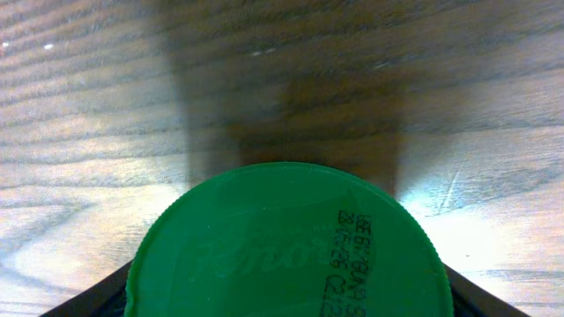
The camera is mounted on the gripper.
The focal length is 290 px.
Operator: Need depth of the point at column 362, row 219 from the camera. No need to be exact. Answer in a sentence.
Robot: The point at column 362, row 219 is at a depth of 3 in.
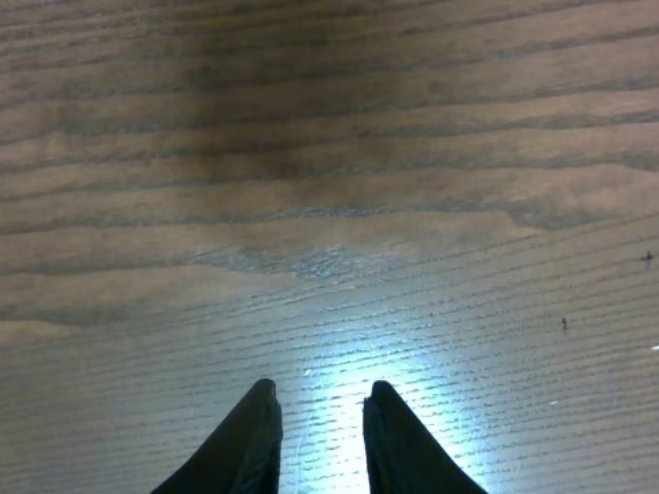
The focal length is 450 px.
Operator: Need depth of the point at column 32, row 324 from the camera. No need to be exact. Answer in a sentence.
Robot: The point at column 32, row 324 is at a depth of 6 in.
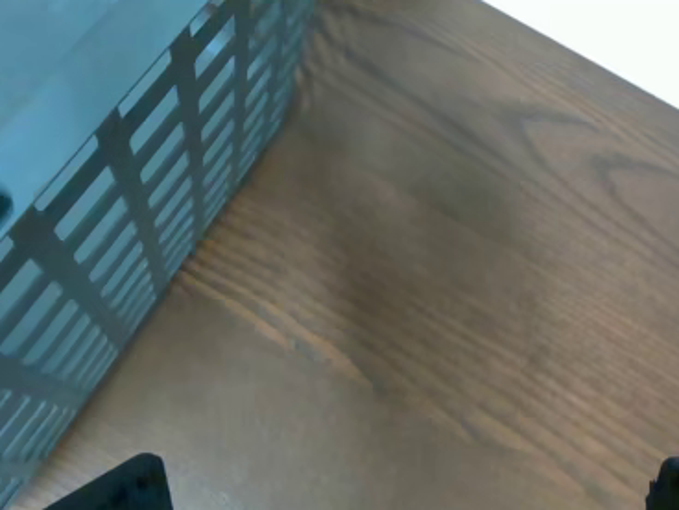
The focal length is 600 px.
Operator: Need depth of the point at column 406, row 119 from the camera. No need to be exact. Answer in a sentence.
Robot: The point at column 406, row 119 is at a depth of 19 in.
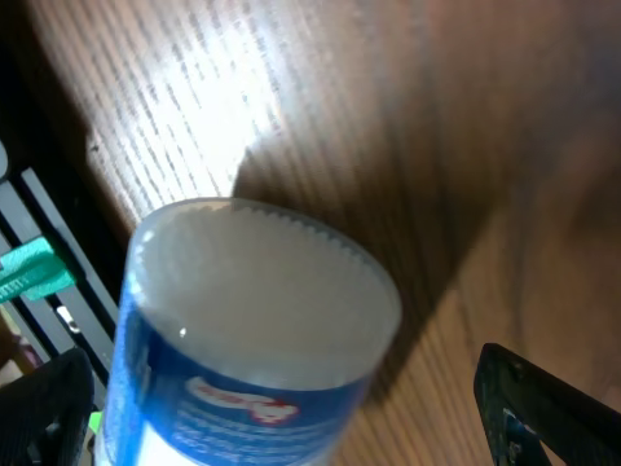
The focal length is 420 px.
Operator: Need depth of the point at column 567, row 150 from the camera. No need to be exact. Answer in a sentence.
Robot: The point at column 567, row 150 is at a depth of 5 in.
